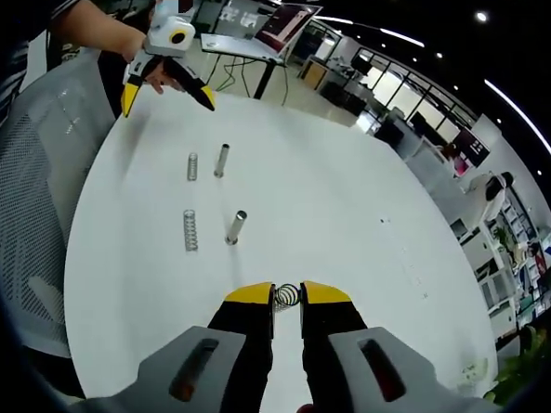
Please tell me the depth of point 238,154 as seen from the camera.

around 0.37m

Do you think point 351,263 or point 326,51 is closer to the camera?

point 351,263

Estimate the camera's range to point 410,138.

around 3.31m

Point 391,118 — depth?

around 3.77m

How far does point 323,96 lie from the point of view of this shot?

around 4.32m

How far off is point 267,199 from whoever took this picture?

around 0.32m

